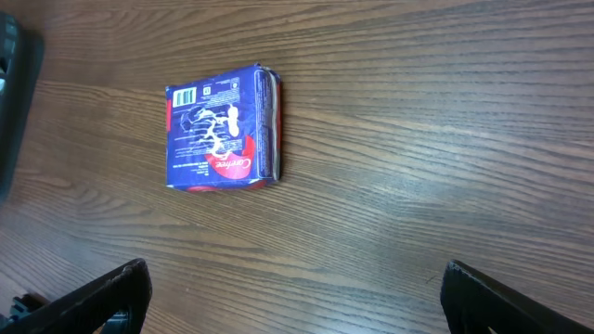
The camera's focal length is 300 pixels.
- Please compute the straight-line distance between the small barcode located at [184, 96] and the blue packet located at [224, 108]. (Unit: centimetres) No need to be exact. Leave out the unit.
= 6
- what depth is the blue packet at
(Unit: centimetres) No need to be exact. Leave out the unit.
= 31
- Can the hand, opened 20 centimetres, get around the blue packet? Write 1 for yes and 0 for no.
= 1
